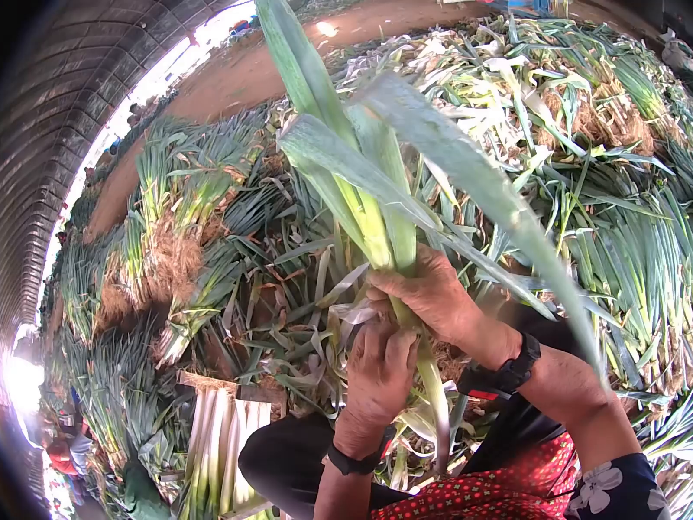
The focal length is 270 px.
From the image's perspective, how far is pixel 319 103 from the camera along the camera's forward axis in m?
0.268

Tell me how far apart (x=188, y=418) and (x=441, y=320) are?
125.7cm

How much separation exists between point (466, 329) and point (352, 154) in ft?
0.655

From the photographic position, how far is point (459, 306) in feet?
0.771

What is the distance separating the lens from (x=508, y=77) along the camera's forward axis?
72.5 centimetres

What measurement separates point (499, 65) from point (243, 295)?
1.466 meters

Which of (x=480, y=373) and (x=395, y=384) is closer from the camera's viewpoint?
(x=395, y=384)

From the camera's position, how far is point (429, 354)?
30.5 cm

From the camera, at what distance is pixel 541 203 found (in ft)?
2.463

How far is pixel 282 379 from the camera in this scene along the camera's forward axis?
0.690 metres

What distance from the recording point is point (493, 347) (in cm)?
22.2

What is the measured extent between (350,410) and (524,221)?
27.1 cm

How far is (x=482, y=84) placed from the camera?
2.490ft

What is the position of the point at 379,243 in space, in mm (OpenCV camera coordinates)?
(35, -18, 286)

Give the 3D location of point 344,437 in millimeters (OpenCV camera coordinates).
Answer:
(-7, 215, 272)

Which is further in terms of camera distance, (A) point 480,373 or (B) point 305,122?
(A) point 480,373

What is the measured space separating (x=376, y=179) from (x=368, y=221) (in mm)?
60

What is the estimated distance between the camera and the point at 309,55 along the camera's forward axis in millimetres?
253

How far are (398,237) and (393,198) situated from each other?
5.7 cm

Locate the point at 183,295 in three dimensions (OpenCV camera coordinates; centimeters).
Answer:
(-75.7, 15.6, 105.4)
